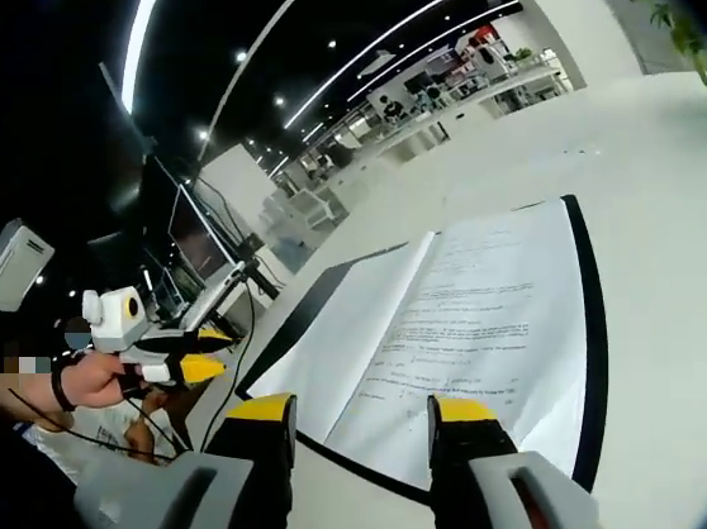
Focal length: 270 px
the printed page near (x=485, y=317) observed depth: 193 millimetres.
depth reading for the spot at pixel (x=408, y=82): 4416 millimetres.
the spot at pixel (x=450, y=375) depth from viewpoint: 171 millimetres.
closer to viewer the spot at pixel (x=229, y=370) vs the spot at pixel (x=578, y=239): The spot at pixel (x=578, y=239).
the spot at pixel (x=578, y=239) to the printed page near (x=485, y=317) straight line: 122 millimetres.
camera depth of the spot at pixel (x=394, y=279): 345 millimetres.
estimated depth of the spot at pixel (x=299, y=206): 3507 millimetres.
